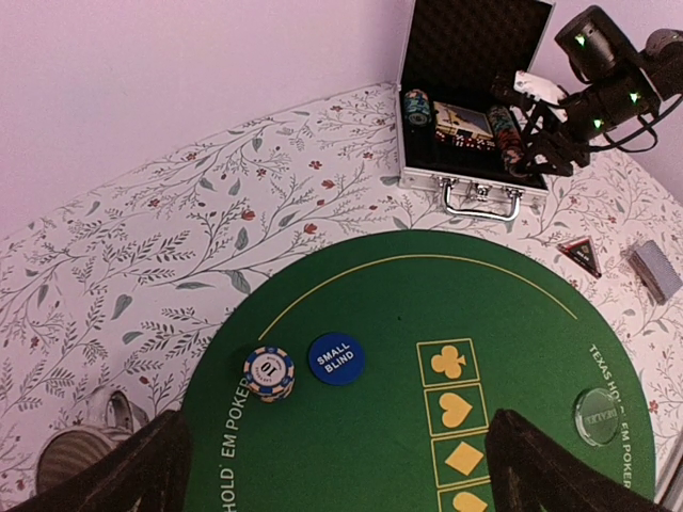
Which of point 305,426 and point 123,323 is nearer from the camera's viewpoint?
point 305,426

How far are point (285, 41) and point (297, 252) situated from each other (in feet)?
1.002

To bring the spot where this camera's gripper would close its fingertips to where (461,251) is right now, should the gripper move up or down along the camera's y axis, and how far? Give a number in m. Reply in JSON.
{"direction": "up", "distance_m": 0.052}

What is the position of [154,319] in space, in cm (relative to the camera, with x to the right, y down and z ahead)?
(-18.0, 6.7, 32.1)

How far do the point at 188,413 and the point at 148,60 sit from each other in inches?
15.28

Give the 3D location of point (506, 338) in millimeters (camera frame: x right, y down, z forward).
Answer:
(167, 87, 328)

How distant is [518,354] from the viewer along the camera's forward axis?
318 mm

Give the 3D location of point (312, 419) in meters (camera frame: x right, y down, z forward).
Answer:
(-0.021, 0.138, 0.277)

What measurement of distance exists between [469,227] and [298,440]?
30.0 centimetres

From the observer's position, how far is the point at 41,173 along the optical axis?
35.0 centimetres

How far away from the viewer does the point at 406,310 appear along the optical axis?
0.343 meters

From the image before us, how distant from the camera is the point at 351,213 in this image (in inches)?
16.36

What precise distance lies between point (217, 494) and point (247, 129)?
18.13 inches

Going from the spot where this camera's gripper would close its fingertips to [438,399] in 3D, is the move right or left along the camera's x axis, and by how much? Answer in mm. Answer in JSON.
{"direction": "right", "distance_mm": 87}

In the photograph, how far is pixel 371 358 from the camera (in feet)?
1.026

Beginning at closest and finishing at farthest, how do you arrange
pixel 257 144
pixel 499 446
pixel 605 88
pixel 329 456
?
pixel 499 446
pixel 329 456
pixel 605 88
pixel 257 144

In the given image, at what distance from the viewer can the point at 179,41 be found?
36.2cm

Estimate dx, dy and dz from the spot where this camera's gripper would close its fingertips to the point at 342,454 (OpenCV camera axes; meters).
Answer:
(0.003, 0.111, 0.167)

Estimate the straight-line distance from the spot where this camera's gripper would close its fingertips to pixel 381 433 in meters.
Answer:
0.207

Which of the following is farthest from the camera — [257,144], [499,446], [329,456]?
[257,144]

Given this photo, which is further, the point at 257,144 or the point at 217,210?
the point at 257,144

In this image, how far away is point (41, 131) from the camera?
1.044ft

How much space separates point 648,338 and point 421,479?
0.339 meters

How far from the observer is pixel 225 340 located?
313 millimetres

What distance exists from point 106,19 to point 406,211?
41.5 cm

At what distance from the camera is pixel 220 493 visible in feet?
0.765

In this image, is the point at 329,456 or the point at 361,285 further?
the point at 361,285
